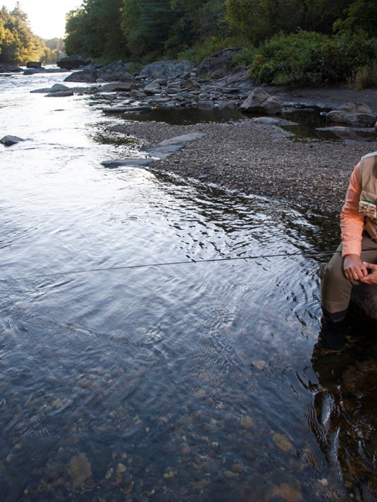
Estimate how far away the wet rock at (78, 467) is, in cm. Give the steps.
Opposite edges: (72, 457), (85, 481)
Real span ≈ 16.0 cm
Apparent span = sqrt((85 - 72)^2 + (481 - 457)^2) = 27 px
Focal length ≈ 460 px
Distance = focal length * real span / apparent span = 460 * 16.0 / 27 = 272.6 cm
